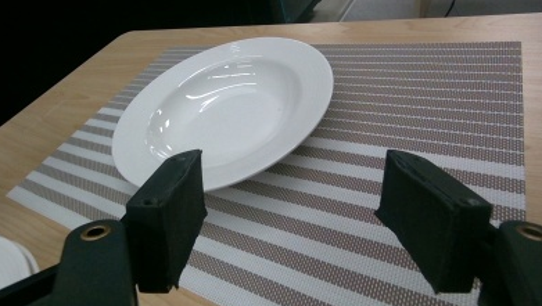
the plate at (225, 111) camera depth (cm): 32
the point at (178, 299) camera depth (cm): 20
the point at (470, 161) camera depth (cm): 21
